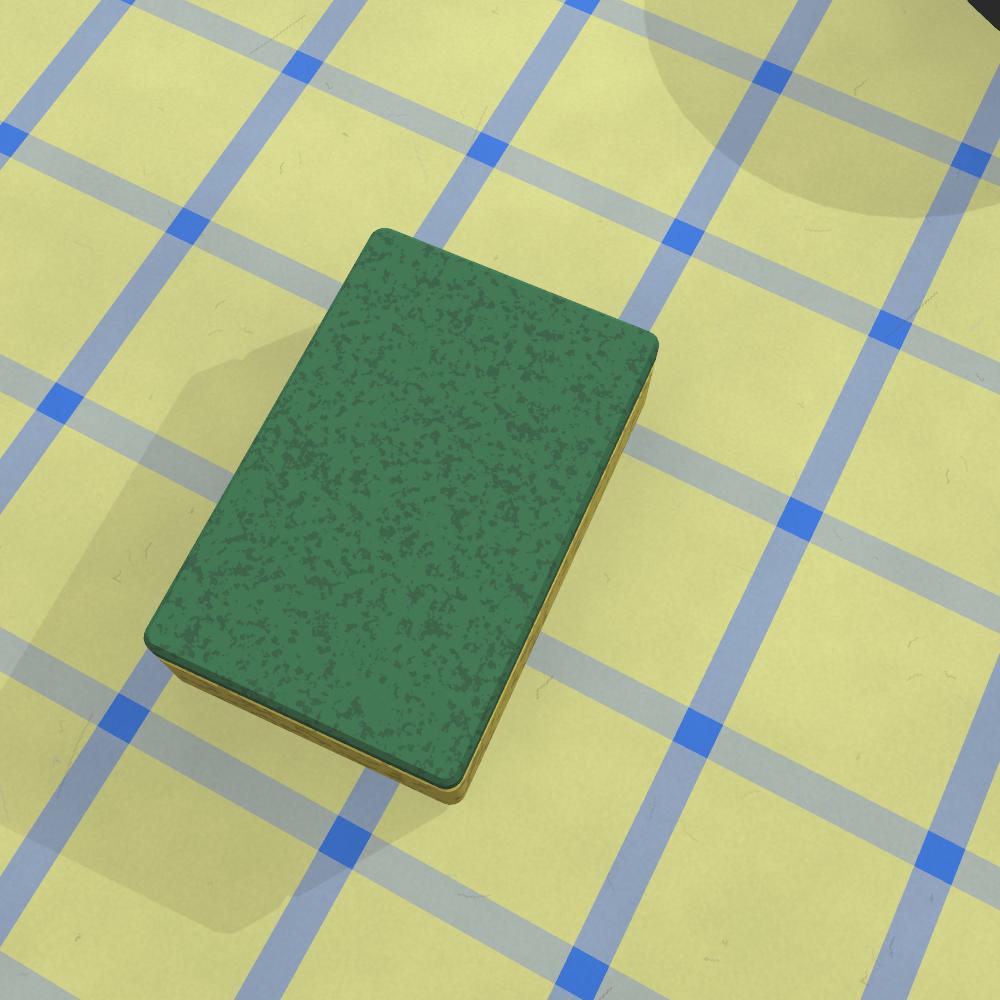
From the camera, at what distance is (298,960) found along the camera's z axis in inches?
8.80

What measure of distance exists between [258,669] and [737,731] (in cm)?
8.9

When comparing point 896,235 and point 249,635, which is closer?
point 249,635

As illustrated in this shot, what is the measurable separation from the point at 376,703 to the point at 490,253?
0.107 m

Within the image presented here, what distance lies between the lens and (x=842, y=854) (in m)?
0.230

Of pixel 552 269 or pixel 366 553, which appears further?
pixel 552 269

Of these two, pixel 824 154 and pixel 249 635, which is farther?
pixel 824 154

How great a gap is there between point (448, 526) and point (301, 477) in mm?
28

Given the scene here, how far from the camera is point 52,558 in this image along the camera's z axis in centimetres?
25.0

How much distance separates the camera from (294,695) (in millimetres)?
214

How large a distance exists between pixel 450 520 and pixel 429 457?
0.041 feet

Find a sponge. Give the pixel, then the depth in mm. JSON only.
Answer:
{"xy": [408, 513], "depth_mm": 225}

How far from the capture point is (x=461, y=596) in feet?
0.722

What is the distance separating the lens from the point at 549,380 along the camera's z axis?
9.24 inches

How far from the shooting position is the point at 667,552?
0.250m

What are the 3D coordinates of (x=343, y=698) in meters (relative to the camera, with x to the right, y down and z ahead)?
(-0.026, 0.033, 0.214)

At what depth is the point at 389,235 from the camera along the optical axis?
24.6 cm

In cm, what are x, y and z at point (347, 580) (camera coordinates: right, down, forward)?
(-2.6, 1.4, 22.1)
